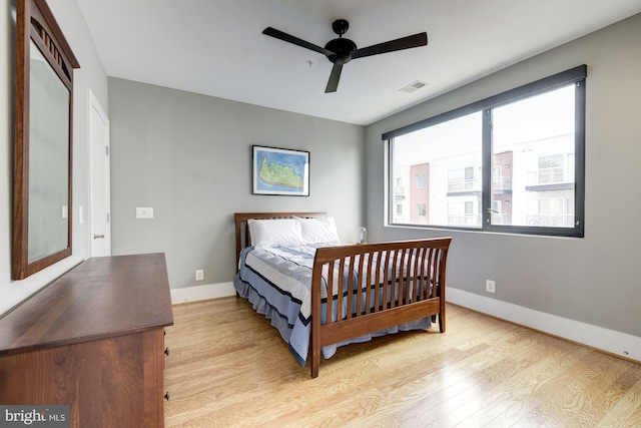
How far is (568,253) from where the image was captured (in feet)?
7.77

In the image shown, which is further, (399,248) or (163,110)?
(163,110)

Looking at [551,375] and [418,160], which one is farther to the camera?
[418,160]

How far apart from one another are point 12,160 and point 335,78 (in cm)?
208

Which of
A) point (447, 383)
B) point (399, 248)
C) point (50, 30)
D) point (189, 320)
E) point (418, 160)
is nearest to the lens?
point (50, 30)

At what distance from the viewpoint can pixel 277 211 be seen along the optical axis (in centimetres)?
390

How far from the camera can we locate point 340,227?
4.52 meters

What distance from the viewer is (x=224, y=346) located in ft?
7.47

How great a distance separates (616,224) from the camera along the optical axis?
2.12m

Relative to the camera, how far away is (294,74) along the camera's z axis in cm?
288

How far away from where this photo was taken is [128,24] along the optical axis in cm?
211

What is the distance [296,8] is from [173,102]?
2.02 meters

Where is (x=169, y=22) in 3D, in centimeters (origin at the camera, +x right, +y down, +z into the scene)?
(-113, -144, 209)

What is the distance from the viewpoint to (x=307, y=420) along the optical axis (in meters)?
1.48

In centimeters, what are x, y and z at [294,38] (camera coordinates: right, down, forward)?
(-18, -122, 193)

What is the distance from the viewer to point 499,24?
2.12 metres

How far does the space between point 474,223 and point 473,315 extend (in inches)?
39.8

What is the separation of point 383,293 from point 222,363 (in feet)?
4.26

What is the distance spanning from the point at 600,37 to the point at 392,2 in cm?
176

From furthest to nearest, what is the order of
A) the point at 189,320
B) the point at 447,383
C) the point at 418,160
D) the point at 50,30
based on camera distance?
the point at 418,160 > the point at 189,320 > the point at 447,383 > the point at 50,30

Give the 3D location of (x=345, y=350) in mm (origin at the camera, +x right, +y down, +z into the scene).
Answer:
(196, 1086, 2213)

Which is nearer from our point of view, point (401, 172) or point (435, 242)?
point (435, 242)

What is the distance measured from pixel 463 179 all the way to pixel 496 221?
63 centimetres
